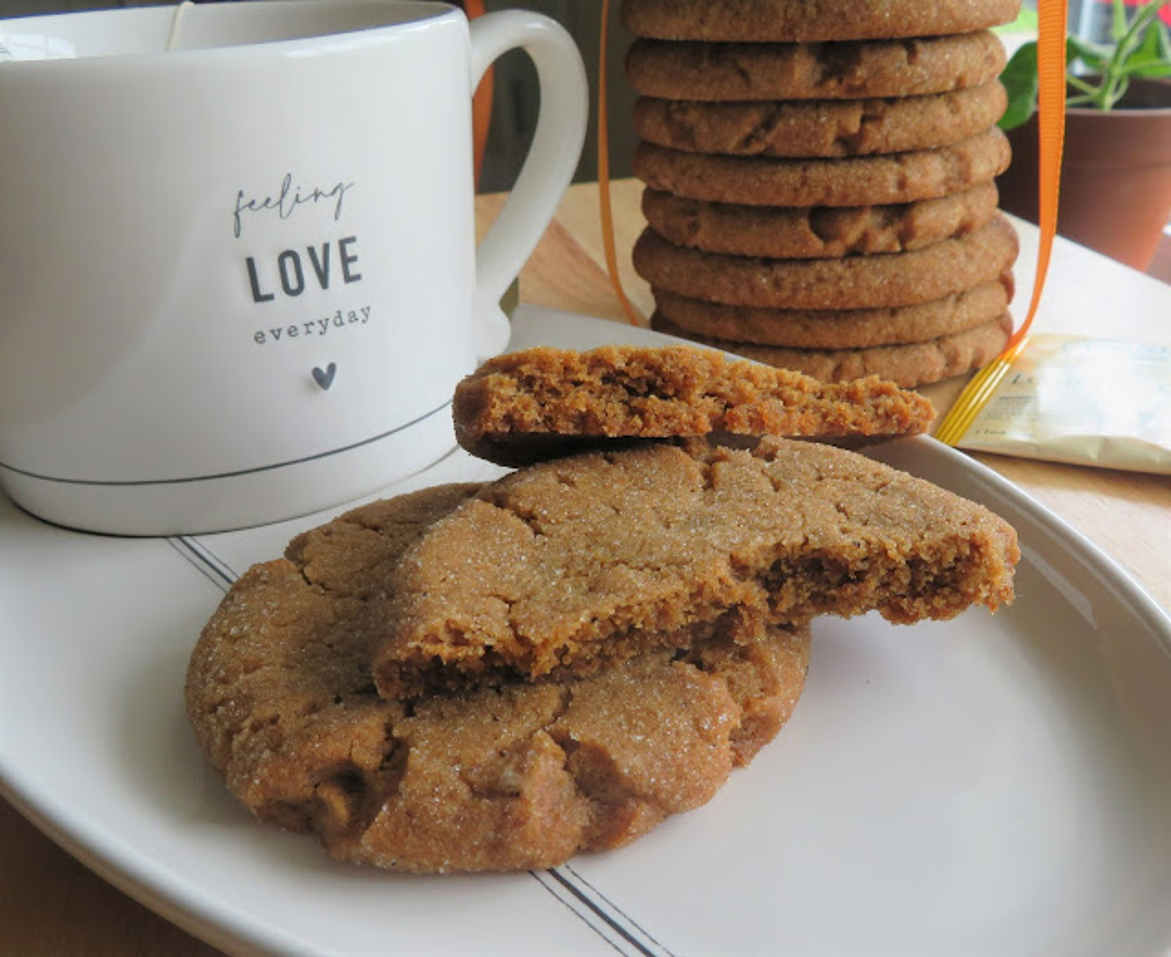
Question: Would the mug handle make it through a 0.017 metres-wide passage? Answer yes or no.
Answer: no

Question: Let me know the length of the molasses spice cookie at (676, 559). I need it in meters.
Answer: roughly 0.096 metres

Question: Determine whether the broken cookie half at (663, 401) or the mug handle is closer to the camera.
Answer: the broken cookie half

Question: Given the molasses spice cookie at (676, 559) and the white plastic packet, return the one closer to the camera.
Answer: the molasses spice cookie

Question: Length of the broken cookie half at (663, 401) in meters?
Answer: roughly 0.079 metres

